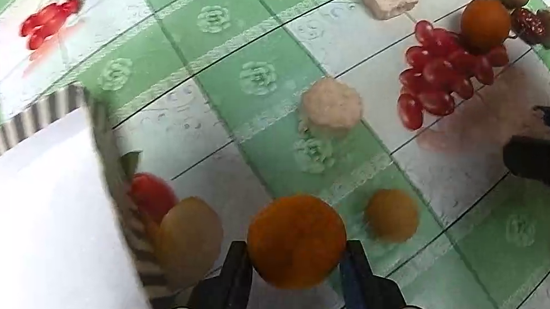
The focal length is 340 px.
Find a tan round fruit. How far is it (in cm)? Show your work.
Location: (393, 215)
Edges: (391, 189), (391, 241)
Apparent size = 241 - 189 = 52 px
Physical size ≈ 2.2 cm
Distance from the camera = focal length * physical size / apparent size = 340 * 2.2 / 52 = 14.4 cm
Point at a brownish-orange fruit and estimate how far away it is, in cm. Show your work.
Location: (297, 237)
Edges: (262, 278), (327, 204)
Apparent size = sqrt((327 - 262)^2 + (278 - 204)^2) = 98 px
Physical size ≈ 3.2 cm
Distance from the camera = focal length * physical size / apparent size = 340 * 3.2 / 98 = 11.1 cm
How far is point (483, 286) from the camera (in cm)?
14.3
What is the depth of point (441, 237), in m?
0.151
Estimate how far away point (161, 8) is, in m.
0.193
